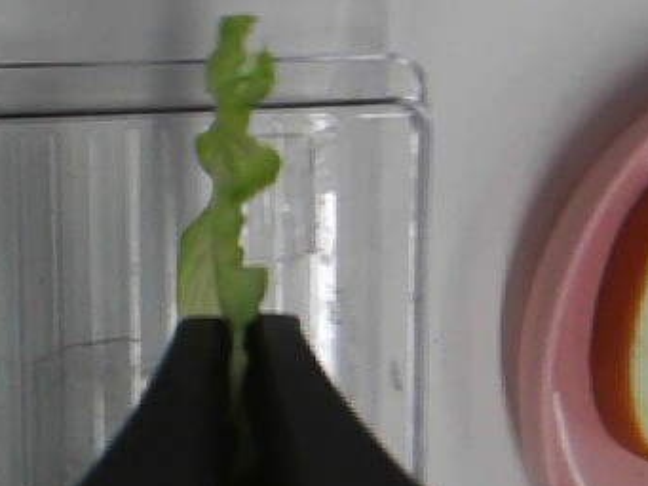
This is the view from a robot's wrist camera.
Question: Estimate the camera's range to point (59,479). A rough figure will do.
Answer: 284 millimeters

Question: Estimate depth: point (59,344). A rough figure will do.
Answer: 276 millimeters

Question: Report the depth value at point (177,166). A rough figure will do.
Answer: 277 millimeters

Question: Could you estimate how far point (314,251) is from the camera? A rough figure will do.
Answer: 296 millimeters

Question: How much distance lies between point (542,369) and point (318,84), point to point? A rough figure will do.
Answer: 111 millimeters

